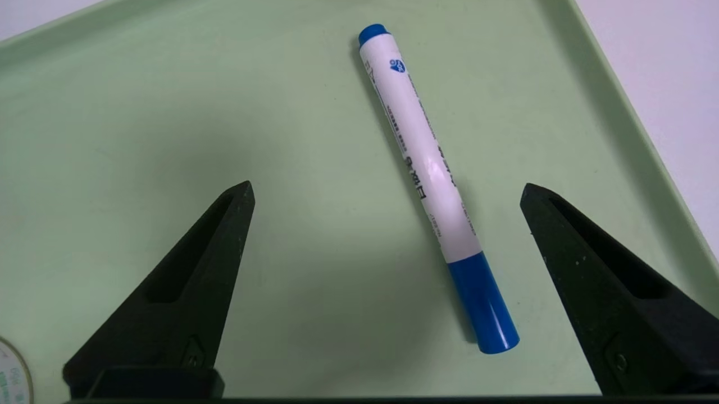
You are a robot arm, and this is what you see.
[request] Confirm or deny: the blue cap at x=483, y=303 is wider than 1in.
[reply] No
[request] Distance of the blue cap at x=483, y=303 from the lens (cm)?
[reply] 14.2cm
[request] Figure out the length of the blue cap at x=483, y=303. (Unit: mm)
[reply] 38mm
